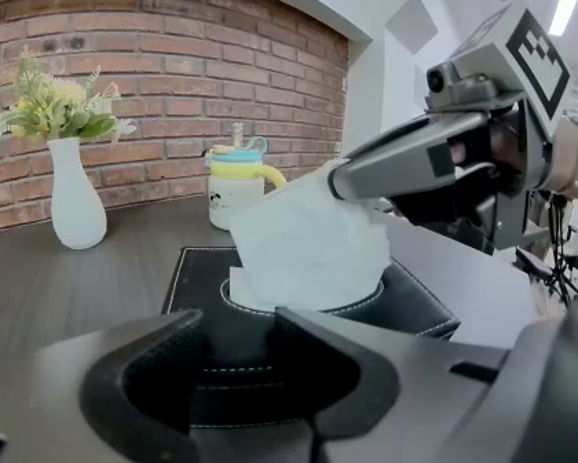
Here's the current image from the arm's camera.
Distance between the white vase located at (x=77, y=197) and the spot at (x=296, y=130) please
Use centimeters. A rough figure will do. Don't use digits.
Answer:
Seventy-six centimetres
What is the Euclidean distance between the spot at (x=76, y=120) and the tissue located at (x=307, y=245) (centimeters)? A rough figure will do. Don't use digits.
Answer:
Thirty-eight centimetres
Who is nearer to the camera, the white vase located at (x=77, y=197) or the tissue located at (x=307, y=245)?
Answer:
The tissue
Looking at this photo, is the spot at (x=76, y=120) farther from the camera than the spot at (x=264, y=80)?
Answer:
No
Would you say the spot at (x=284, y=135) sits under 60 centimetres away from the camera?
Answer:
No
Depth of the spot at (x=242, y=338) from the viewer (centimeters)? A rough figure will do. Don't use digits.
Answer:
Twelve centimetres
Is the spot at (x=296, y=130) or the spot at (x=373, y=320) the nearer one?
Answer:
The spot at (x=373, y=320)
